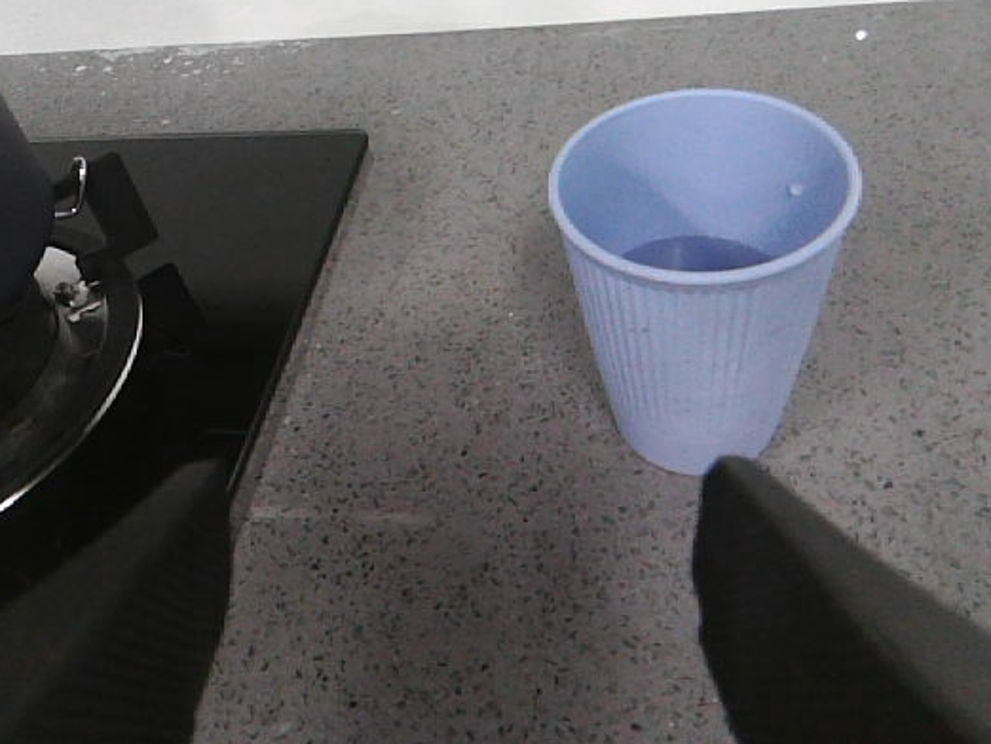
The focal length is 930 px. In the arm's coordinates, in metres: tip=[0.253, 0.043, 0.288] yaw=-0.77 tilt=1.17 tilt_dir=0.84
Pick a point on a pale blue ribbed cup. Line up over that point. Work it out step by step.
Pale blue ribbed cup: pixel (705, 276)
Spot straight below the gripper: below the picture
Gap right in the picture ~ 0.050 m
Gap up in the picture ~ 0.102 m
Picture right, in the arm's axes = (cos(yaw), sin(yaw)) = (cos(-0.77), sin(-0.77)) = (0.718, -0.696)
Picture up, in the arm's axes = (-sin(yaw), cos(yaw)) = (0.696, 0.718)
Move = gap right * picture right + gap up * picture up = 0.050 * (0.718, -0.696) + 0.102 * (0.696, 0.718) = (0.107, 0.038) m
Target = tip + move = (0.253, 0.043) + (0.107, 0.038) = (0.360, 0.081) m
Length of the move = sqrt(0.107**2 + 0.038**2) = 0.114 m
Already lined up (within 0.02 m)? 0.114 >= 0.02, so no
